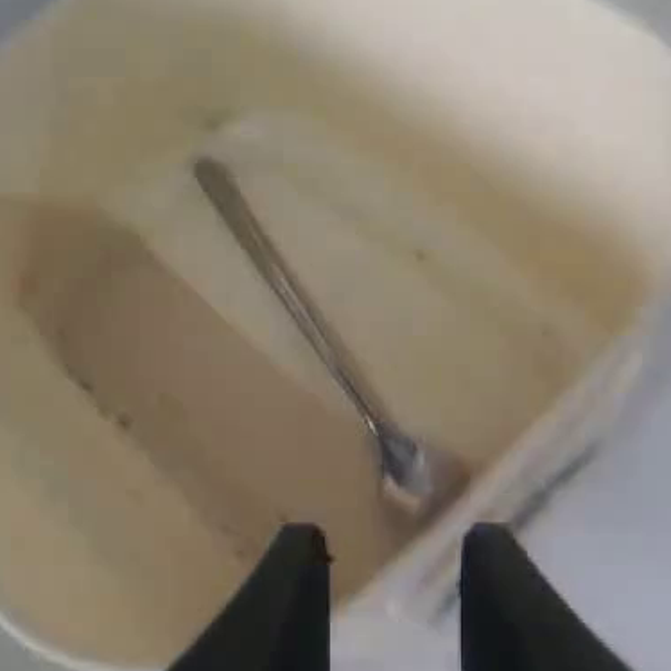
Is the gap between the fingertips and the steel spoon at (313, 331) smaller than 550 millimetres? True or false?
True
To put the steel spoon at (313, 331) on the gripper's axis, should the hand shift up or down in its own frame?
Down
